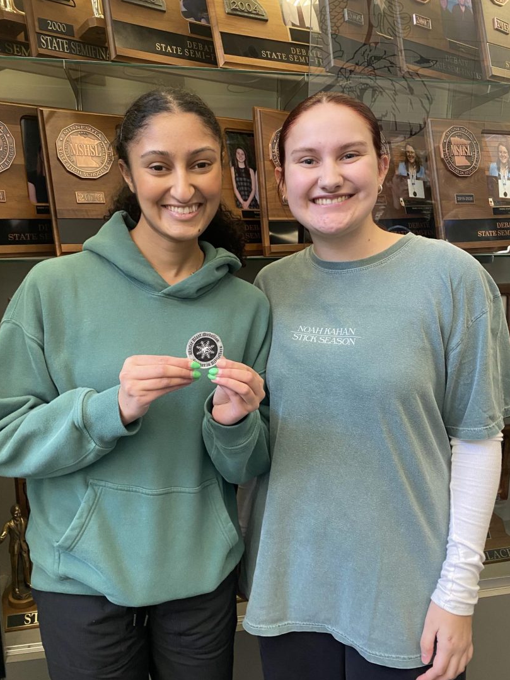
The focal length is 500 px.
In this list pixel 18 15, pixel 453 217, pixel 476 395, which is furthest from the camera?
pixel 453 217

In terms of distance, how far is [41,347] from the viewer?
1.02 metres

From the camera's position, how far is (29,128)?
4.72 ft

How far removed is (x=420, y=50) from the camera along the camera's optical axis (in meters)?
1.63

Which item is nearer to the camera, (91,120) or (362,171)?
(362,171)

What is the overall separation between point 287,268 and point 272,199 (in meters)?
0.47

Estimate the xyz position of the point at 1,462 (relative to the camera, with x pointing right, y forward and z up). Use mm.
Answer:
(-503, 993, -242)

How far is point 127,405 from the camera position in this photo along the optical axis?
93 cm

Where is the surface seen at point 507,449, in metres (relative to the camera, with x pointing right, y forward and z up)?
(0.98, 1.97, -0.43)

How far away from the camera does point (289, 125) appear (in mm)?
1088

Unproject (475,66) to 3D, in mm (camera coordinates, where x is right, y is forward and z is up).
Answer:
(733, 1688, 908)

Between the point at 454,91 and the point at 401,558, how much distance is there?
1.49 metres

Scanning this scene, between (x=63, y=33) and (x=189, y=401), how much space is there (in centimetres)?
115

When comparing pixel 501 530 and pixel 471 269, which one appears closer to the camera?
pixel 471 269

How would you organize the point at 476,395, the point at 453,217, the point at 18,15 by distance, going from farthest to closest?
the point at 453,217
the point at 18,15
the point at 476,395

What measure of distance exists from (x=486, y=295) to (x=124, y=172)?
82 cm

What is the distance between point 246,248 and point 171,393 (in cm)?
69

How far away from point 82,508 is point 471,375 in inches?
32.8

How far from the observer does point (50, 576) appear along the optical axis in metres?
1.06

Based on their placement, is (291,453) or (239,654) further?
(239,654)

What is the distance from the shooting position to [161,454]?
41.9 inches

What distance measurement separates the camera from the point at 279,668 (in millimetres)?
1117

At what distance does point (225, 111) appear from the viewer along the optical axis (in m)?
1.79
